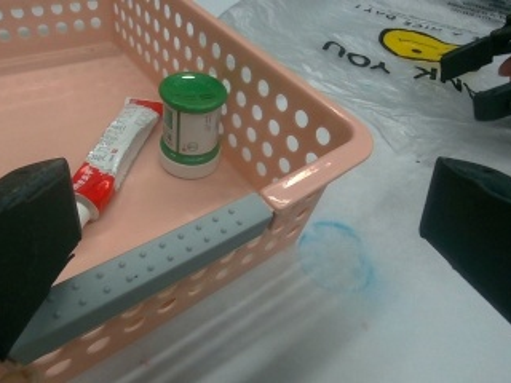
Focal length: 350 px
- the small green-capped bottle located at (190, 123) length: 64mm
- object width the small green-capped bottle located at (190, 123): 34mm
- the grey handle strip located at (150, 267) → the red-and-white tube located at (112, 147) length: 140mm
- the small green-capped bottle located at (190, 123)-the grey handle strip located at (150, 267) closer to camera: The grey handle strip
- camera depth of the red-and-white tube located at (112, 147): 213mm
